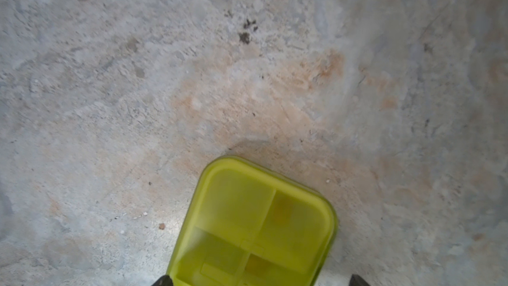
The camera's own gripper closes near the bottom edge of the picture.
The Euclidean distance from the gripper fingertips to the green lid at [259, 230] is 2 centimeters.
